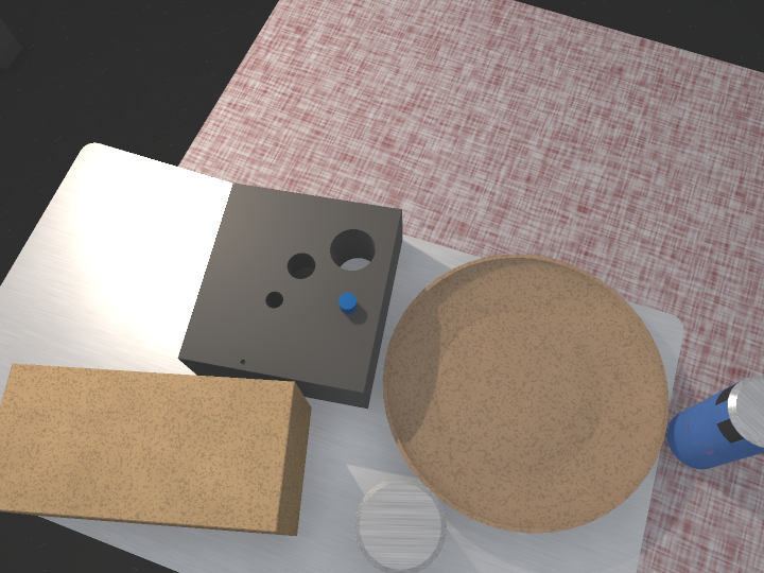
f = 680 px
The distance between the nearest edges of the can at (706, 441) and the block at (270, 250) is 0.27 m.
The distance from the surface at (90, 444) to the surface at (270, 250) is 0.22 m.
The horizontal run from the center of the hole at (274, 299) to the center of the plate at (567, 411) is 0.23 m.
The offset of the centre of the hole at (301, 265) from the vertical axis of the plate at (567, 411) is 0.22 m.
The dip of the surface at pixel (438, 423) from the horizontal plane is 18°.
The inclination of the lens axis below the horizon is 68°.
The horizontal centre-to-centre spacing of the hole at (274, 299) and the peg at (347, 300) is 0.07 m.
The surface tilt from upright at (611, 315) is 59°.
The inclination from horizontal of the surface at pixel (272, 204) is 0°.
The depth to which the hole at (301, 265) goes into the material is 0.03 m.
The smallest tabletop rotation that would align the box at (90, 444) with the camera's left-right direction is 4°.
